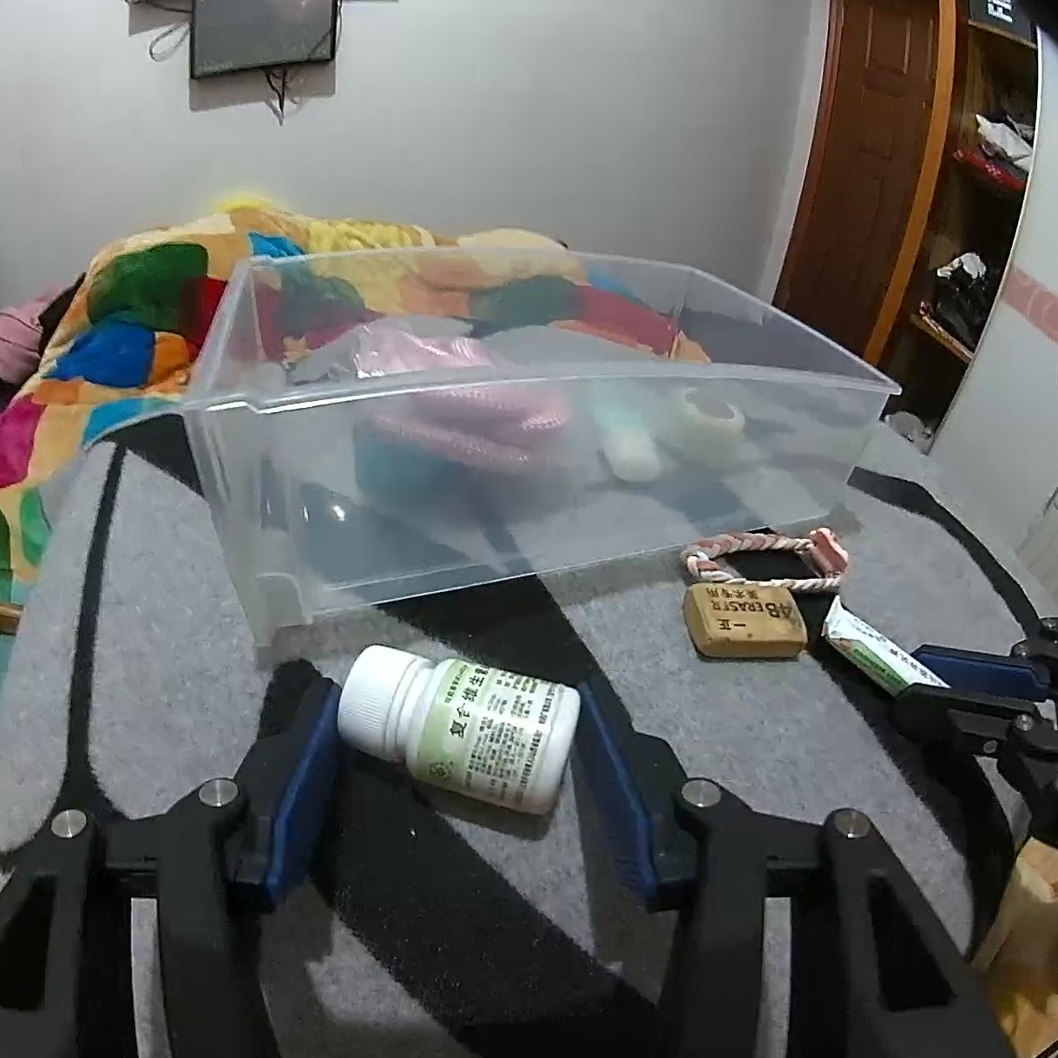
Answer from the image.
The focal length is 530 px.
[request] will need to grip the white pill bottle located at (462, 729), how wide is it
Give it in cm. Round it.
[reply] 3 centimetres
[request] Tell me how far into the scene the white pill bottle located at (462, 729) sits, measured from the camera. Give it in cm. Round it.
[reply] 10 centimetres
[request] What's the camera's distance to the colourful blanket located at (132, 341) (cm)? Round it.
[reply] 49 centimetres
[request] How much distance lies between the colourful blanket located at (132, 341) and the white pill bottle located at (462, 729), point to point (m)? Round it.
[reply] 0.61 metres
